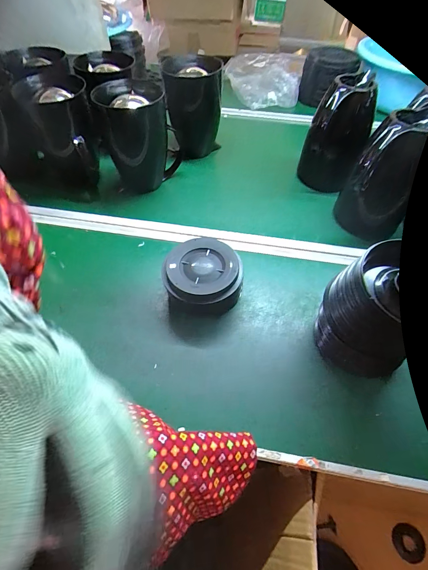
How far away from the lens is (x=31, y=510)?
3.33 inches

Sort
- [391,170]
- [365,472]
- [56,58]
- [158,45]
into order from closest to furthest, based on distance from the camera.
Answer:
[365,472] → [391,170] → [56,58] → [158,45]

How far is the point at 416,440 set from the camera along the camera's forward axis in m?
0.373

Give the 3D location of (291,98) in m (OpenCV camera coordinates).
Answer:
(0.252, -0.605, 0.975)

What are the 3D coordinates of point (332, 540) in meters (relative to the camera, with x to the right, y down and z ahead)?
(0.238, 0.511, 0.603)

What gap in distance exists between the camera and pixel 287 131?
32.69 inches

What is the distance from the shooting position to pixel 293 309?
19.21 inches

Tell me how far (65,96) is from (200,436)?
62.4cm

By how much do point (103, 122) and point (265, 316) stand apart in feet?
1.491

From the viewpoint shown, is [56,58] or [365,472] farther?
[56,58]

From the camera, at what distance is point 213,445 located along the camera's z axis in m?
0.298

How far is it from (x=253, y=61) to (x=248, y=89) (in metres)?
0.103

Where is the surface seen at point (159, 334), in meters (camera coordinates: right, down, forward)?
(-0.083, 0.075, 0.456)

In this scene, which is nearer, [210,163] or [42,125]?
[42,125]

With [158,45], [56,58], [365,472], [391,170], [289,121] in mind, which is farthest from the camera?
[158,45]

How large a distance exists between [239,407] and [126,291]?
26.0cm

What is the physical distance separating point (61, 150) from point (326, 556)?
961mm

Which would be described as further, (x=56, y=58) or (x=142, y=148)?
(x=56, y=58)

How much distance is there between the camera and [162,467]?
26.1cm

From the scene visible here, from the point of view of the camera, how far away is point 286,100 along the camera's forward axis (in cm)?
97.5

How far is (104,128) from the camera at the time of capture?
56.1 cm

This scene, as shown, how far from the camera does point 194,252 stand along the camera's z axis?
47.6cm

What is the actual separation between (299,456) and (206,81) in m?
0.702
